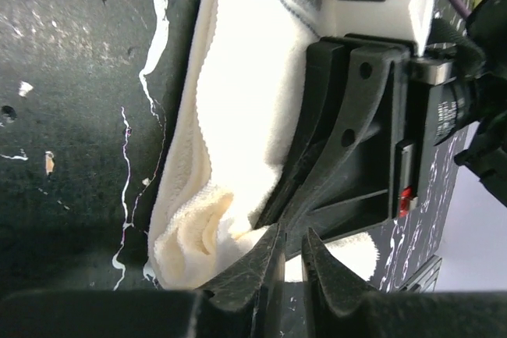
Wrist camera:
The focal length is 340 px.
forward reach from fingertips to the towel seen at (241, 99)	5 cm
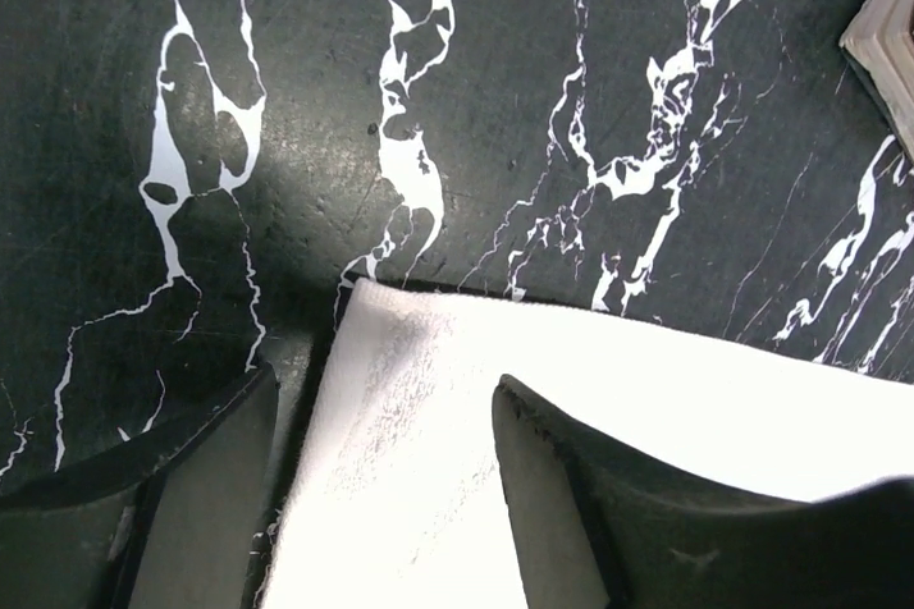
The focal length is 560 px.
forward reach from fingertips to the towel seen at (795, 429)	5 cm
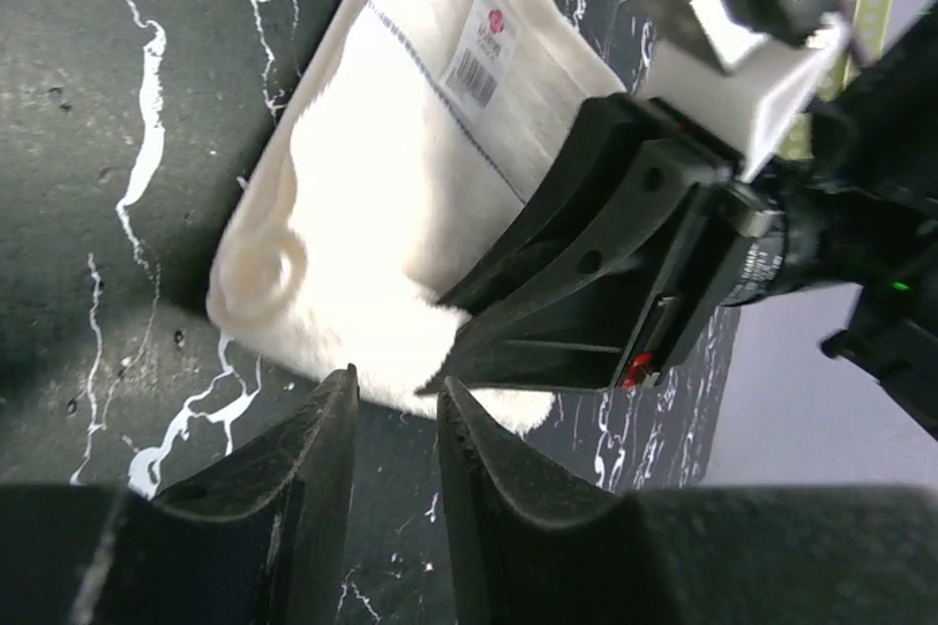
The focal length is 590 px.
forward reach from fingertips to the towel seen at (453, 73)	14 cm
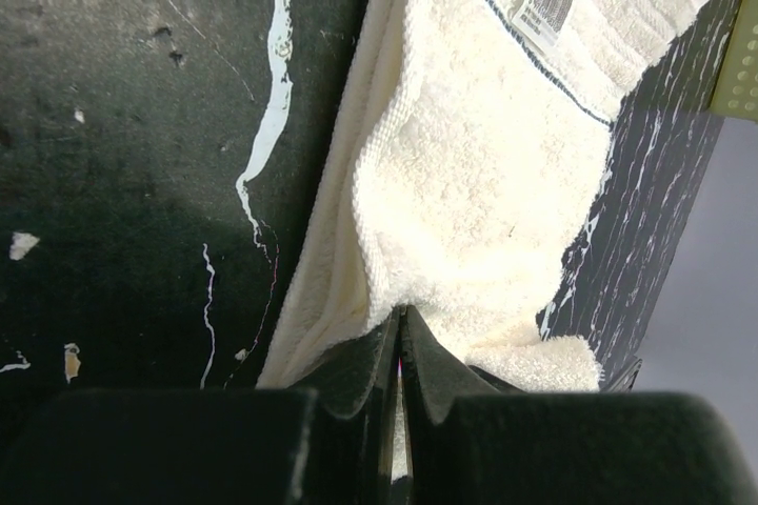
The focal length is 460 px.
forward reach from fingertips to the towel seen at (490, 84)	5 cm
